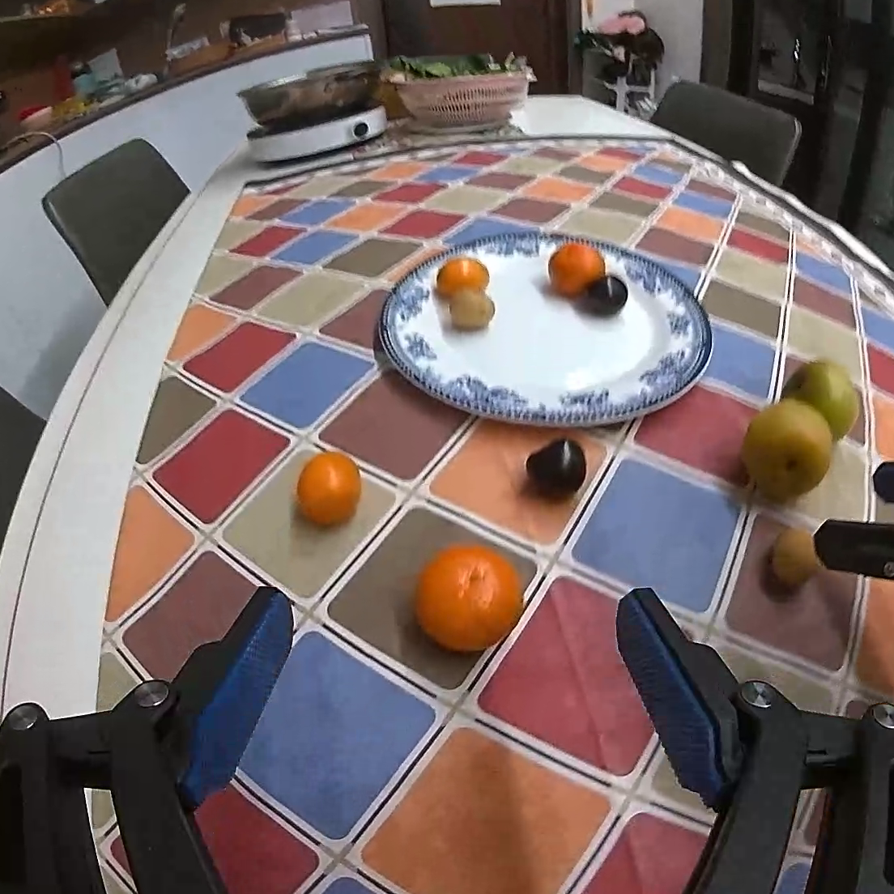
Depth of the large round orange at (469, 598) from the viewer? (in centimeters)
roughly 17.1 centimeters
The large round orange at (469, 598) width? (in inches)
roughly 1.7 inches
